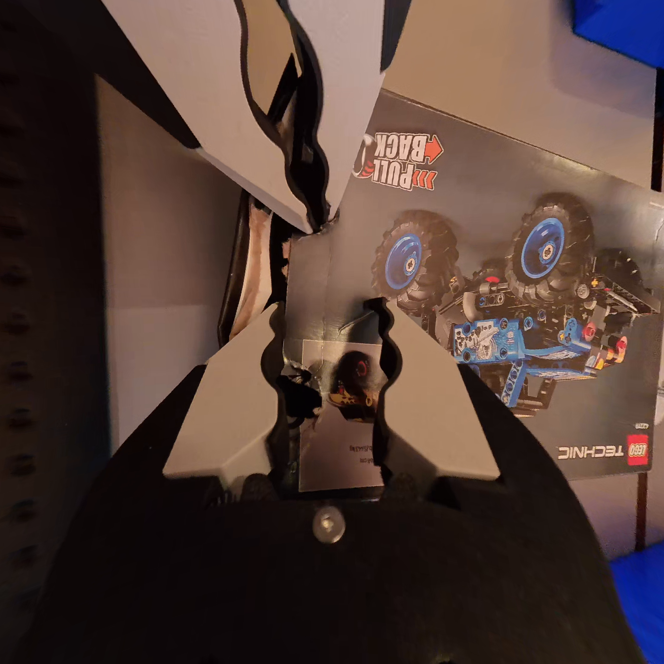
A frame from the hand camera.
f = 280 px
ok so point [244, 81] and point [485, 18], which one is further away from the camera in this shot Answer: Point [485, 18].
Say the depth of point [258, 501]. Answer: 55 mm.
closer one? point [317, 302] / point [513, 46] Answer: Point [317, 302].
